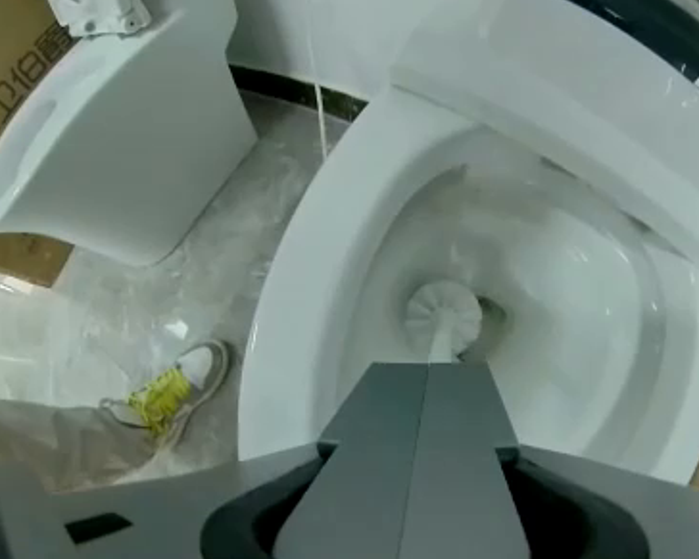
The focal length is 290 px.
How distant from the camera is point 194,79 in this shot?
49.7 cm

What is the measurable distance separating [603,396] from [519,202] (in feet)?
0.800

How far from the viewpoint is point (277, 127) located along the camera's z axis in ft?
2.587

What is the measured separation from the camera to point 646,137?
0.137 metres

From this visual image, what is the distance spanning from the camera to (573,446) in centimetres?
20.9

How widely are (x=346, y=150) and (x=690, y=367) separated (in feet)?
1.128

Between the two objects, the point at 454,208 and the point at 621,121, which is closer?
the point at 621,121

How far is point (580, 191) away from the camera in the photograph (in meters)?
0.233

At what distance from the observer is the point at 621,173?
155 millimetres

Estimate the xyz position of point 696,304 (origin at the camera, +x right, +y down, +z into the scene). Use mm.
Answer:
(302, 16, 142)

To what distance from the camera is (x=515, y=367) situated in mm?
326

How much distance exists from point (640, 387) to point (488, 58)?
0.332m

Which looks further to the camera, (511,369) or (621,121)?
(511,369)

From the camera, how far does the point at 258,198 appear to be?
0.723 m

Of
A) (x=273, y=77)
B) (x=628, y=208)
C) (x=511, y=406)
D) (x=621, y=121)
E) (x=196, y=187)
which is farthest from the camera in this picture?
(x=273, y=77)

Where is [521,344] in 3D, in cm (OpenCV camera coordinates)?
(22.9, 8.8, 33.9)

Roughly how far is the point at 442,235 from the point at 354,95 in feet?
1.731

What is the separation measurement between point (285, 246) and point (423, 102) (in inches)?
6.48

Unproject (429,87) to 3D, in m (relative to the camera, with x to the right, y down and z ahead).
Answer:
(0.057, -0.160, 0.213)

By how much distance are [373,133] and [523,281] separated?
26.7 cm

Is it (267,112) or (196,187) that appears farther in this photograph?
(267,112)

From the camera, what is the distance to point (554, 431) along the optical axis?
0.236 meters

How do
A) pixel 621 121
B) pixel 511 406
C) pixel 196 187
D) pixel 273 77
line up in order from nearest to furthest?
pixel 621 121, pixel 511 406, pixel 196 187, pixel 273 77
